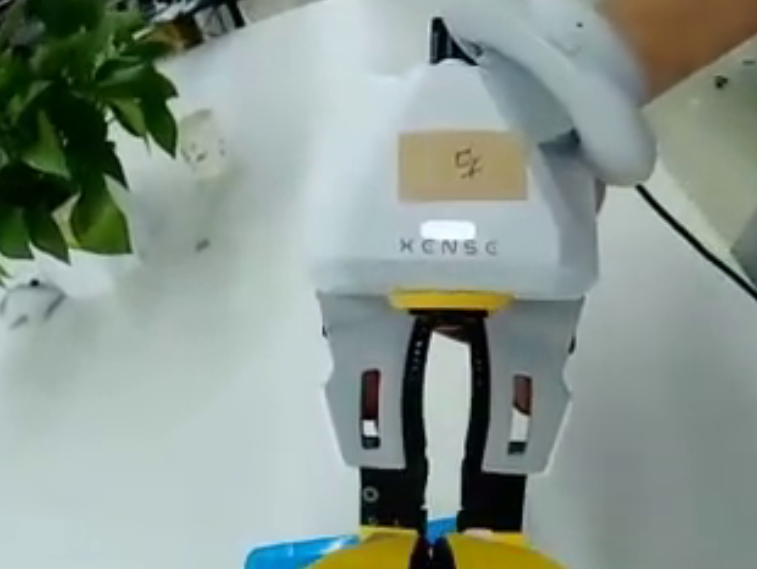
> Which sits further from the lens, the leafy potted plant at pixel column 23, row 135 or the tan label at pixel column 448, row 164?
the leafy potted plant
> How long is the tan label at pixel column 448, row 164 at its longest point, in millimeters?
25 millimeters
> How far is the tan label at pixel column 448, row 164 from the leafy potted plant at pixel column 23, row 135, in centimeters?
41.9 centimeters
